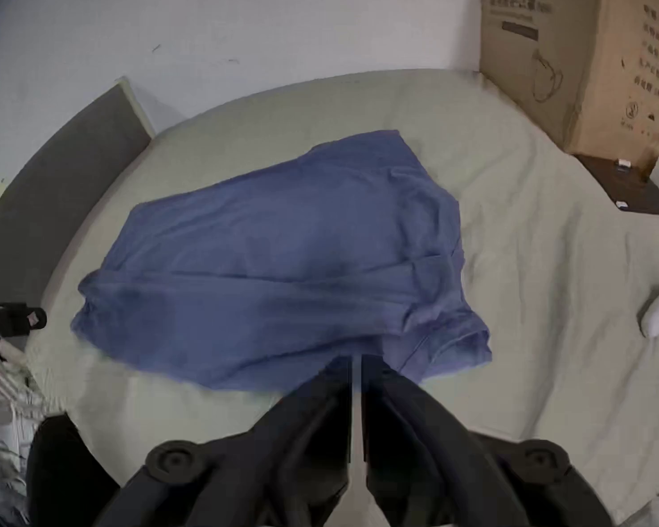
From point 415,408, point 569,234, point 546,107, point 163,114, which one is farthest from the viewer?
point 163,114

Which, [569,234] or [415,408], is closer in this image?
[415,408]

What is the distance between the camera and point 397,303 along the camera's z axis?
21.9 centimetres

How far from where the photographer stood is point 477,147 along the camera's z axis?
35.3cm

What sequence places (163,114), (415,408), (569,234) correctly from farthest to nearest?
1. (163,114)
2. (569,234)
3. (415,408)

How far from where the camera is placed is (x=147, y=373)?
259 mm

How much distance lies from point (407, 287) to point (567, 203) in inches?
11.50

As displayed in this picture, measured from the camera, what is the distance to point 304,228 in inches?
12.19

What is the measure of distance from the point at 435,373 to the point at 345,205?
0.721ft

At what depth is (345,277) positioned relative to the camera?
0.25m

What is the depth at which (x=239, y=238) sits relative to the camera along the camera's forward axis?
33.2 cm

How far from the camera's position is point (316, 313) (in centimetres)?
23.5

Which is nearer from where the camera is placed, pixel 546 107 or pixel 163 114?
pixel 546 107

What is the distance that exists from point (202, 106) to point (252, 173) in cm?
83.7

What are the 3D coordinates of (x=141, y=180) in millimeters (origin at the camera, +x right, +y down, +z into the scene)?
(-594, -248, 627)

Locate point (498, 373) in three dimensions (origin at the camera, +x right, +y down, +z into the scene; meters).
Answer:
(0.146, 0.099, 0.176)

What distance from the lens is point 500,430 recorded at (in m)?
0.15

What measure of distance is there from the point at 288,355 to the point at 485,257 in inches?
8.95

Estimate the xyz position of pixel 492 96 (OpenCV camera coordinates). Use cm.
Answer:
(42.3, -44.7, 47.9)

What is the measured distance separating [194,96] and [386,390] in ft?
4.15

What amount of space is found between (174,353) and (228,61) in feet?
3.40

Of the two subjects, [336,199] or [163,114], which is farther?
[163,114]

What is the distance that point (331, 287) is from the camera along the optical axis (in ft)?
0.81
